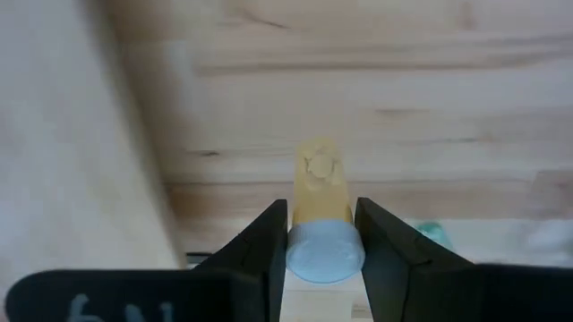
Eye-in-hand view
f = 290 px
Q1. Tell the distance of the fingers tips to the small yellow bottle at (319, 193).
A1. 0.8 centimetres

